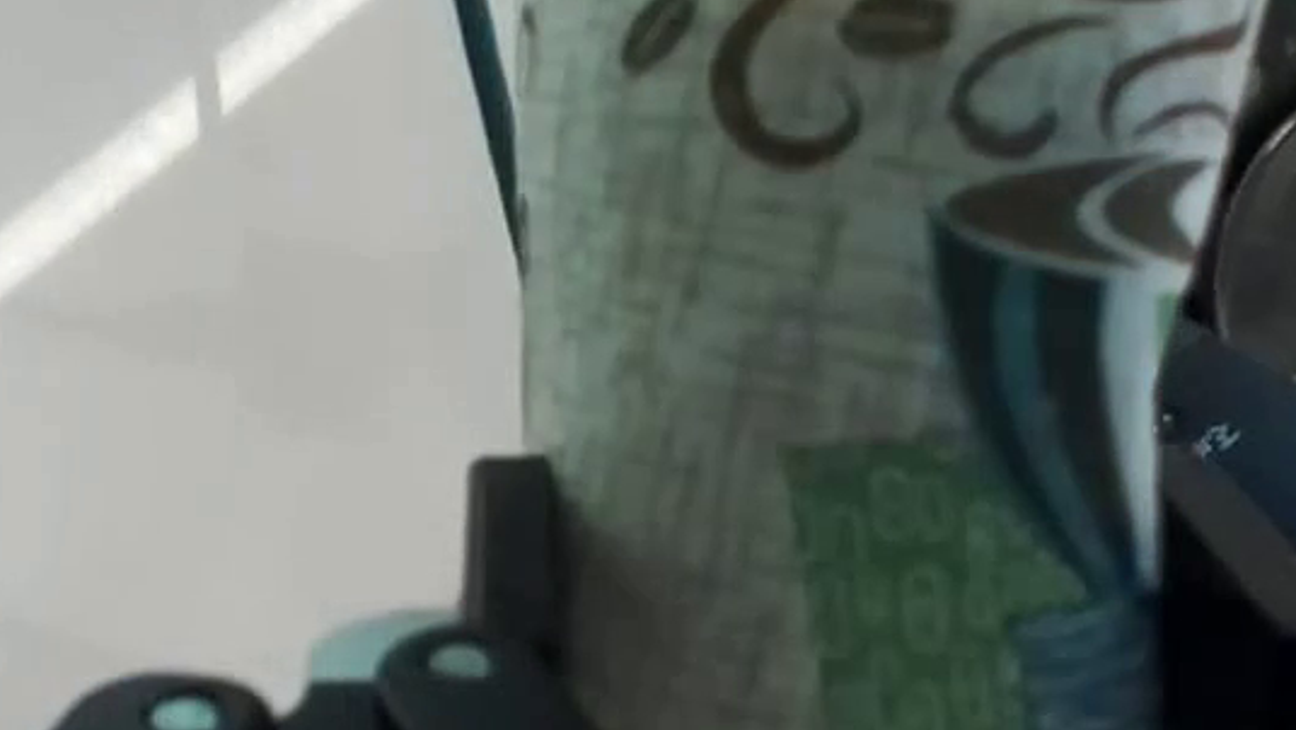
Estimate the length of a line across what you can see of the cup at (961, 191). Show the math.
True span ≈ 5.7 cm
Endpoints: (518, 123), (1201, 228)
Span in pixels = √((1201 - 518)² + (228 - 123)²) = 691 px
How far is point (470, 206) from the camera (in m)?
0.57
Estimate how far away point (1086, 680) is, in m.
0.14
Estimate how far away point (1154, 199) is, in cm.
13.8
